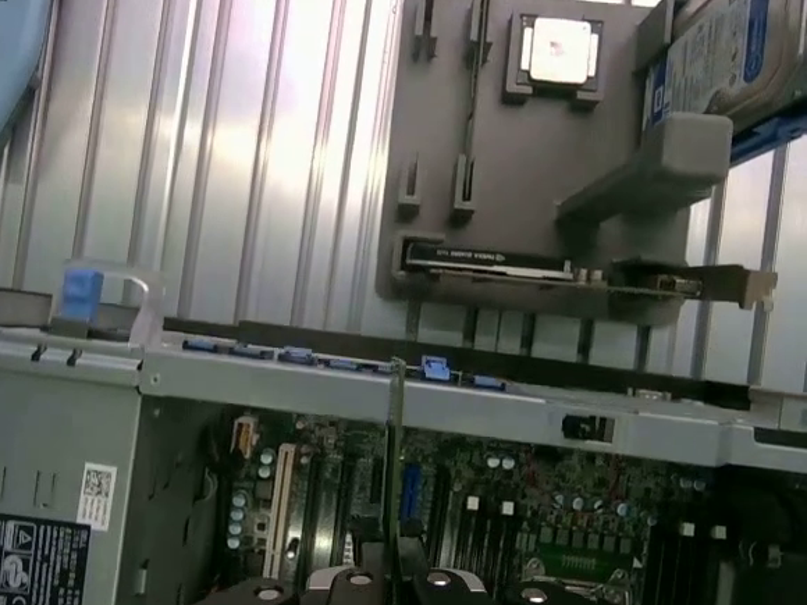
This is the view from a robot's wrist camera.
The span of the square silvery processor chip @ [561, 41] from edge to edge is 4 cm.
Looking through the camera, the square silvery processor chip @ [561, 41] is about 36 cm away.
